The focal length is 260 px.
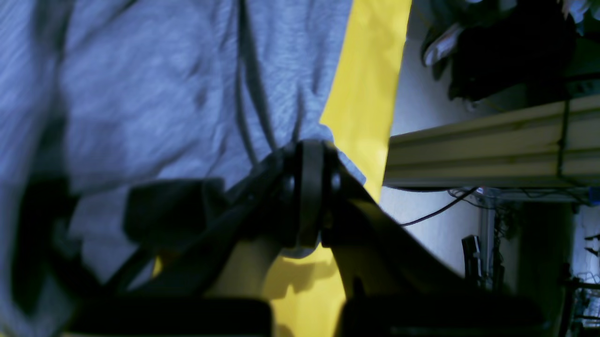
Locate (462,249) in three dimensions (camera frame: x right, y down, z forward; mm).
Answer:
(1026, 508, 1652)

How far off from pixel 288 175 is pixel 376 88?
0.619 ft

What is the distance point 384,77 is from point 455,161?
0.11 m

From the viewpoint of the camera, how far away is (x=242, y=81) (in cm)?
15.9

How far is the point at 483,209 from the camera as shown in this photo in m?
1.78

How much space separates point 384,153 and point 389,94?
0.06m

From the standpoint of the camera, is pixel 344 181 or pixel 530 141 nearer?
pixel 344 181

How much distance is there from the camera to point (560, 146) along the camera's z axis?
20.3 centimetres

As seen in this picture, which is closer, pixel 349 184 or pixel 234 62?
pixel 349 184

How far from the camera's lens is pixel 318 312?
0.20m

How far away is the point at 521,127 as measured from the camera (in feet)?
0.75

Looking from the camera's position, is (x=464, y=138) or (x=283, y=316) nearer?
(x=283, y=316)

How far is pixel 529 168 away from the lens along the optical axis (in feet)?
0.71

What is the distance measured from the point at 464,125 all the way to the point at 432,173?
0.06 m

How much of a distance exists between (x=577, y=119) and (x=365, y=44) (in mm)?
182

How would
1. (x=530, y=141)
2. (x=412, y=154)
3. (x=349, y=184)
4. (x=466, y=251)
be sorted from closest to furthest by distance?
(x=349, y=184), (x=530, y=141), (x=412, y=154), (x=466, y=251)

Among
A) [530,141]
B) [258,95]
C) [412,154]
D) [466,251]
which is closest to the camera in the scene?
[258,95]

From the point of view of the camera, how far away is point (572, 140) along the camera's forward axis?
198mm

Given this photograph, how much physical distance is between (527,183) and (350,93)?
18.5 centimetres

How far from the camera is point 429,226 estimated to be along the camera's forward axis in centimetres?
151.1

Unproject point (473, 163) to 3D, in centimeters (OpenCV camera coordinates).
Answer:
(16.7, -0.8, 25.2)

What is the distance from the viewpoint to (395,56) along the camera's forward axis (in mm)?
267

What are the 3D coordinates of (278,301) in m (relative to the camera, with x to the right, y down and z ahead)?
(-0.018, 0.090, 0.176)
